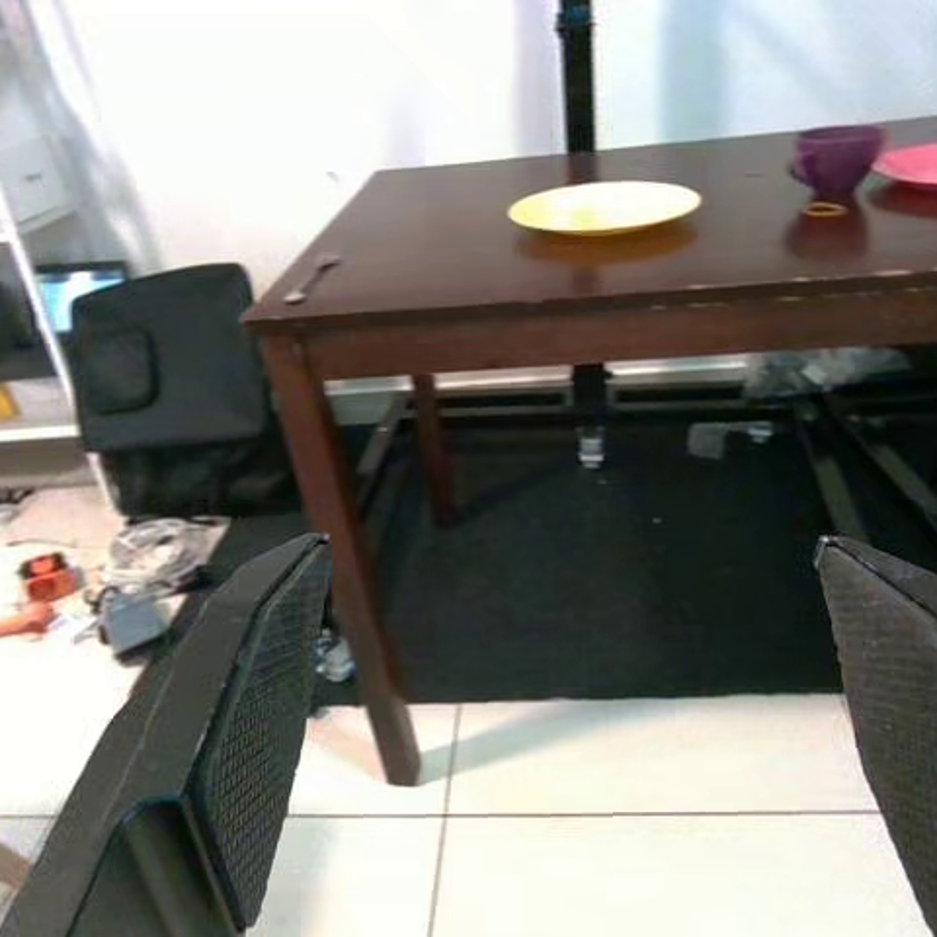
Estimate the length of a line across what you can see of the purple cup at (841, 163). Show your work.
Actual span ≈ 7.7 cm
Opposite edges: (791, 163), (871, 163)
Apparent span = 871 - 791 = 80 px
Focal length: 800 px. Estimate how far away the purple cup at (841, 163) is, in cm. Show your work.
Depth = focal length × actual span / apparent span = 800 × 7.7 / 80 = 77.0 cm
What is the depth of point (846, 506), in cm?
113.3
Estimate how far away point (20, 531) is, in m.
1.561
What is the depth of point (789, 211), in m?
0.765
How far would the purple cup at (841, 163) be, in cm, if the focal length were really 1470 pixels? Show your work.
Depth = focal length × actual span / apparent span = 1470 × 7.7 / 80 = 141.5 cm
